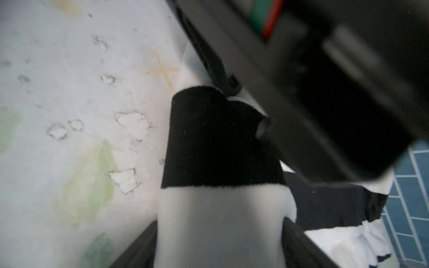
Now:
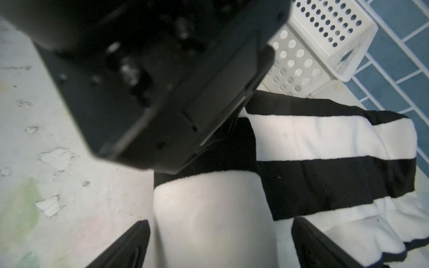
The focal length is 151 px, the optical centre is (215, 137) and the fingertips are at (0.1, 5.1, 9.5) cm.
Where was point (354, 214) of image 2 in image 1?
[356, 232]
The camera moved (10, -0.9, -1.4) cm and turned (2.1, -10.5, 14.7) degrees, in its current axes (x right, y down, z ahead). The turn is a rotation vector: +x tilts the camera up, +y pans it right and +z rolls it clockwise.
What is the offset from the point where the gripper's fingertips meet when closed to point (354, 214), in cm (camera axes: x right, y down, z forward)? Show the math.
Same point in image 1: (356, 232)
Lens distortion: small
With the camera's turn undone = (356, 232) rotated by (-2.1, 10.5, -14.7) degrees = (453, 211)
Parallax in x = 453 - 354 = 99 px
Pixels from centre = 453 - 215 = 238 px
Depth = (focal length * move right - pixels from centre * move ahead) / parallax = (151 * 10 - 238 * (-1.4)) / 99 = (1510 - (-333.2)) / 99 = 1843.2 / 99 = 18.6 cm
Right of the camera: about 17.2 cm
Down from the camera: about 8.9 cm
Offset = (right, down, depth) - fingertips = (17.2, 8.9, 18.6) - (0.1, 5.1, 9.5) = (17.1, 3.8, 9.1) cm
Between the fingers? no
